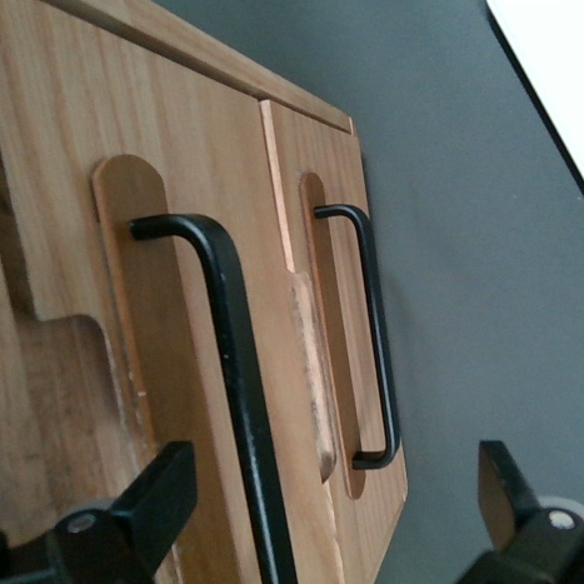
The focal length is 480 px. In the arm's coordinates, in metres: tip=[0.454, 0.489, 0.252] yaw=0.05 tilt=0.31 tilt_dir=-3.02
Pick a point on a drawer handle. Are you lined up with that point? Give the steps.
Drawer handle: pixel (208, 236)
Where the gripper would land: (450, 299)
Error right in the picture ≈ -0.038 m
Error up in the picture ≈ 0.069 m
Picture right, in the arm's axes = (cos(yaw), sin(yaw)) = (cos(0.05), sin(0.05)) = (0.999, 0.050)
Picture up, in the arm's axes = (-sin(yaw), cos(yaw)) = (-0.050, 0.999)
Move = error right * picture right + error up * picture up = -0.038 * (0.999, 0.050) + 0.069 * (-0.050, 0.999) = (-0.041, 0.067) m
Goal = tip + move = (0.454, 0.489) + (-0.041, 0.067) = (0.413, 0.556) m
Distance to move = sqrt((-0.041)^2 + 0.067^2) = 0.079 m
Lined up (within 0.02 m)? 0.079 >= 0.02, so no
